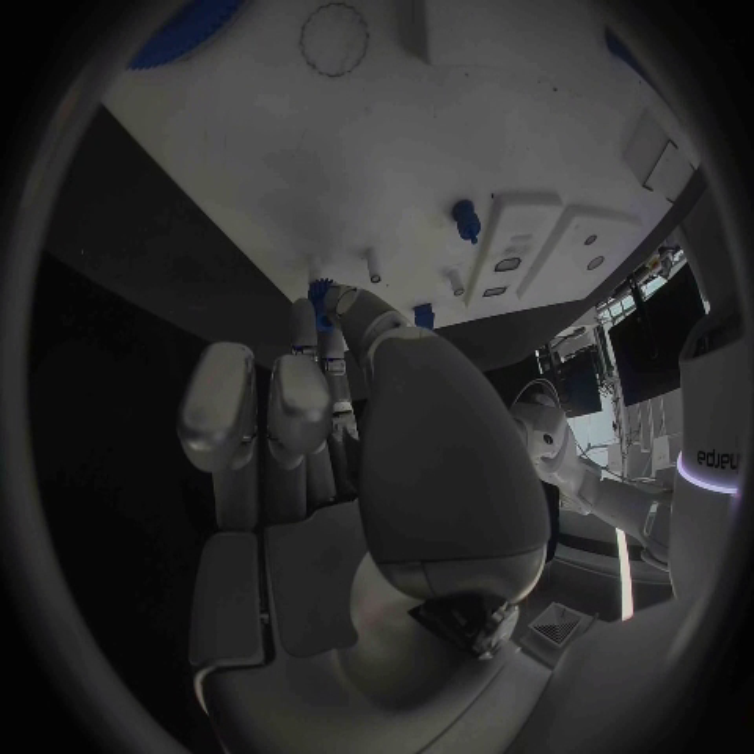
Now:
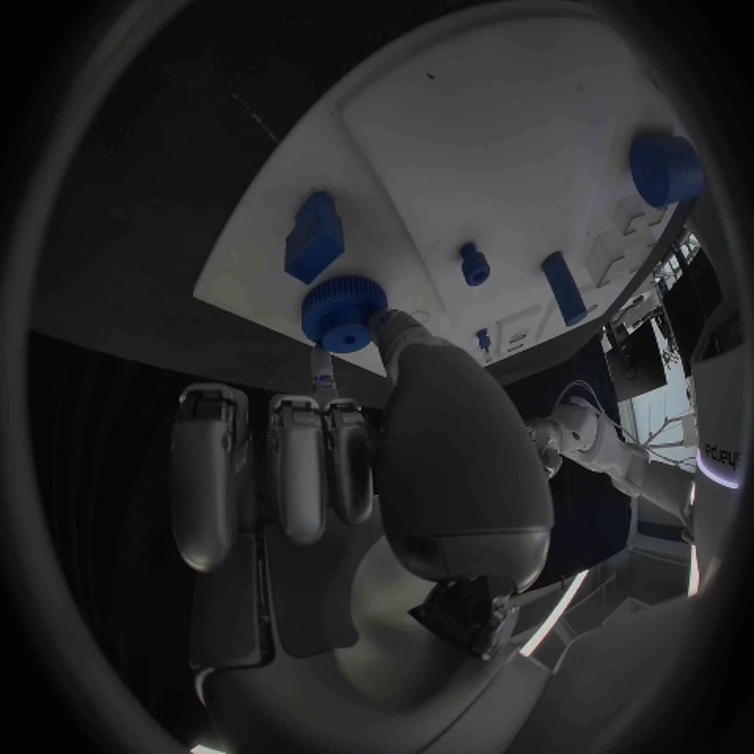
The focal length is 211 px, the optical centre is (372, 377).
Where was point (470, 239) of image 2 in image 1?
moved
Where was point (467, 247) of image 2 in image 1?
moved
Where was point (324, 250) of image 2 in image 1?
moved
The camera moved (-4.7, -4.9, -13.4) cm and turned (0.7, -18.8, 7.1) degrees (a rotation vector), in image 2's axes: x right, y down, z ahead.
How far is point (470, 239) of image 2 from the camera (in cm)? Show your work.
In image 1: it moved, so can't triangulate
Depth ≈ 8.9 cm
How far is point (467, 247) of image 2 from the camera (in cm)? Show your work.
In image 1: it moved, so can't triangulate
Depth ≈ 9.1 cm
